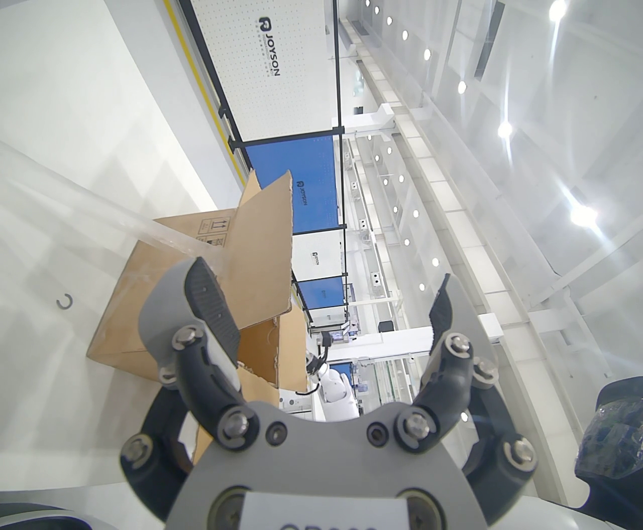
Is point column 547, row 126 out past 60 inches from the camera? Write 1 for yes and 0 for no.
1
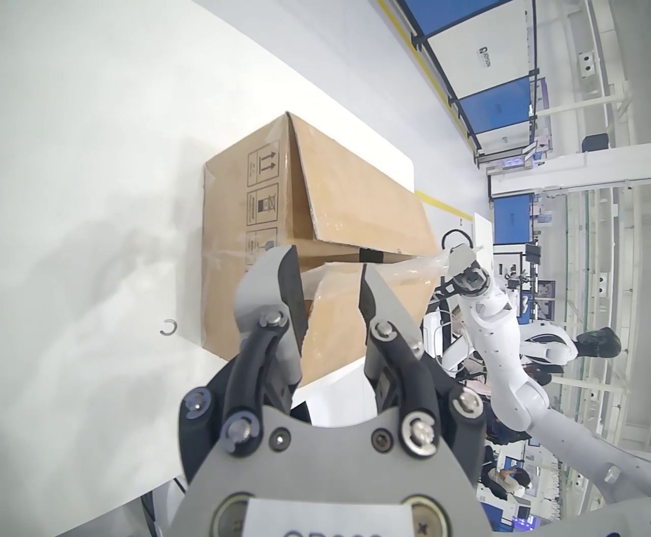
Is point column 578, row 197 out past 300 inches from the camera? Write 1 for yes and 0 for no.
0
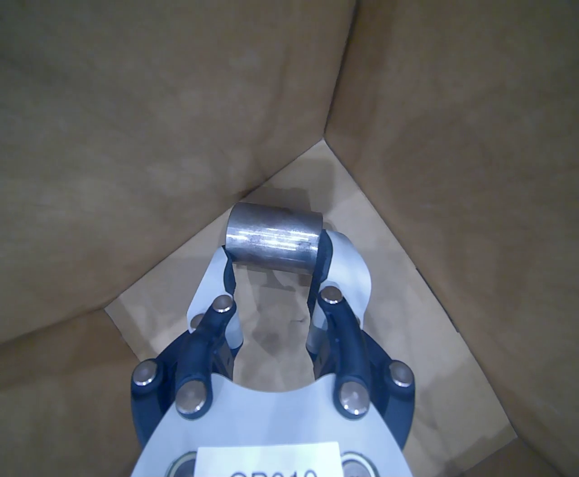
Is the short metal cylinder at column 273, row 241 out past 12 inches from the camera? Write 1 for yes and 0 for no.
0
